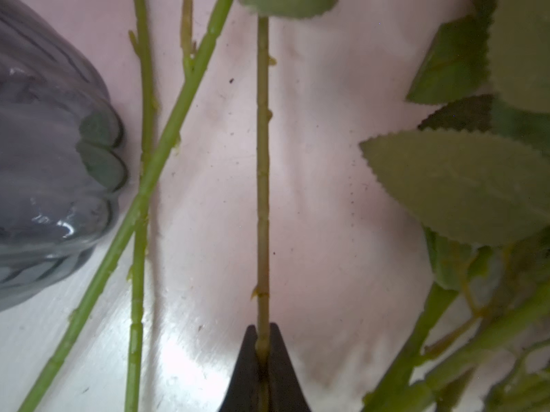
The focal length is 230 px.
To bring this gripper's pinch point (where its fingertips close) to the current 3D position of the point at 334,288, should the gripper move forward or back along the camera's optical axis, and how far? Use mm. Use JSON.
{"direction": "forward", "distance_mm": 18}

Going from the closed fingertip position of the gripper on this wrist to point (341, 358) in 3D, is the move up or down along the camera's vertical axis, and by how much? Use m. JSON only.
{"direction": "down", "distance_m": 0.018}

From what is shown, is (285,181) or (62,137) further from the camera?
(285,181)

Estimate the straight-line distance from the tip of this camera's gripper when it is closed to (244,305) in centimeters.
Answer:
1.6

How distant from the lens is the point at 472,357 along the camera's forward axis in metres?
0.076

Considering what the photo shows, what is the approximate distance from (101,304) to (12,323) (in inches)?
1.58

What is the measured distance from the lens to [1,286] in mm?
62

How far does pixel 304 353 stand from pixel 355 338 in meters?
0.025

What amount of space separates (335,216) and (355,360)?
0.065 m

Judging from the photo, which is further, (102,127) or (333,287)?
(333,287)

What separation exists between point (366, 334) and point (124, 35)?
17.2 cm

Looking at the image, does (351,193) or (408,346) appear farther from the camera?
(351,193)

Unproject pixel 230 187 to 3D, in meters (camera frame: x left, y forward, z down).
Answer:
(0.021, 0.106, -0.008)

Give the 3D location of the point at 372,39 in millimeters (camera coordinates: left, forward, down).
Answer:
(-46, 113, -74)

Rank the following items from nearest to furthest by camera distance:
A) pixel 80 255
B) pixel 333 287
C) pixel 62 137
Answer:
1. pixel 62 137
2. pixel 80 255
3. pixel 333 287

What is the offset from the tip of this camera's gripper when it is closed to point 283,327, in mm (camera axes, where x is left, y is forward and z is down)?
(-11, 16, 4)

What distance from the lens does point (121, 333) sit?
10.2cm

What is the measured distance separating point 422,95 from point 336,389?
5.40 inches

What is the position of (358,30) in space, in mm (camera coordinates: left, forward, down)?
(-39, 112, -78)

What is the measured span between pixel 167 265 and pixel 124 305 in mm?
26

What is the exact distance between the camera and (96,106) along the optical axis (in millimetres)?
75

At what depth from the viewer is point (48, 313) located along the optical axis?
0.098m

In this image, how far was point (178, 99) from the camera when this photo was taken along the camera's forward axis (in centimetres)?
10.1

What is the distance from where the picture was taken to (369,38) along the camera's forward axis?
0.113 meters

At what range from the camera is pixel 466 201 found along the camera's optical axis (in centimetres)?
7.3

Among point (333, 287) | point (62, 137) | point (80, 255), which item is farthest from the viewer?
point (333, 287)

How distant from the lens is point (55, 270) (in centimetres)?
7.6
